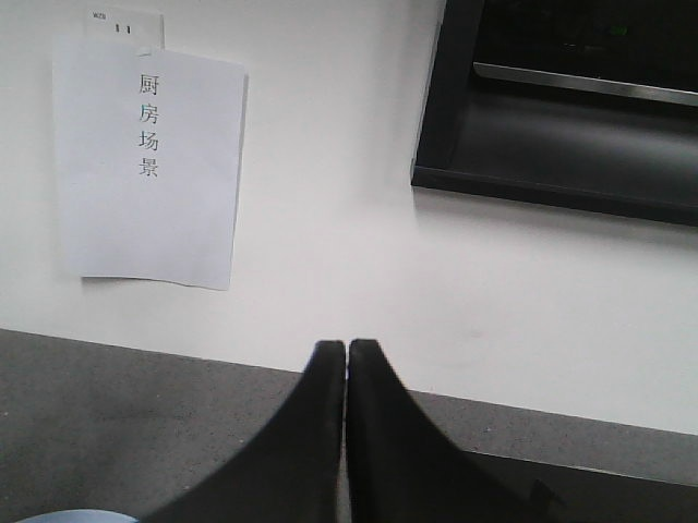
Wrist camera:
1. Give the depth of point 430,217 relative to the camera. Answer in centimetres.
66.9cm
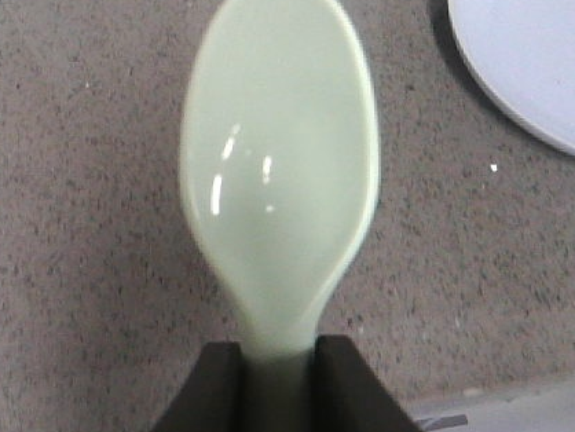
2. Give the depth of point 570,76 relative to the camera. Answer in centimetres.
43.3cm
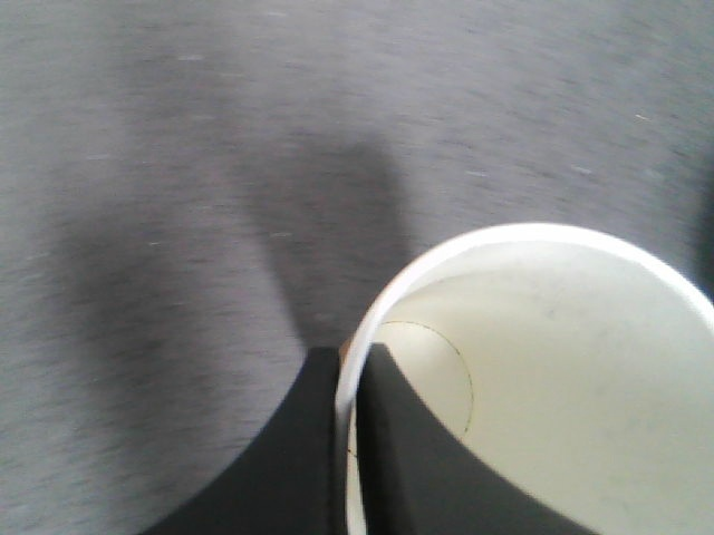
3. Give the depth of point 320,426 relative to the camera. Answer in centimetres.
8.4cm
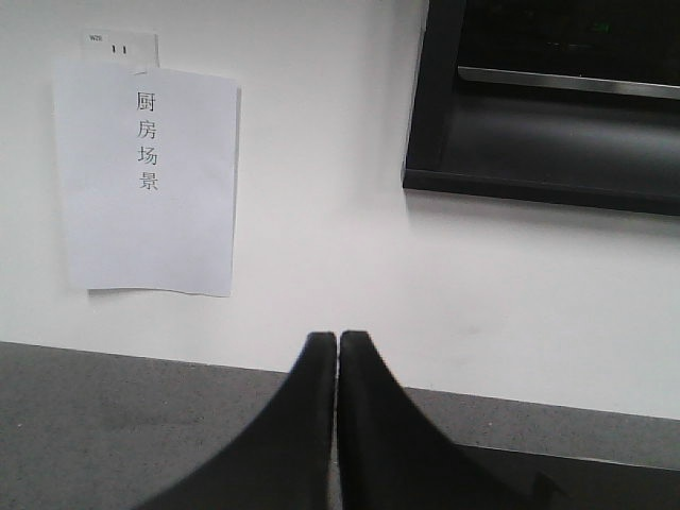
4. Give the depth of point 94,143 relative to the camera. Answer in centimetres.
64.3cm
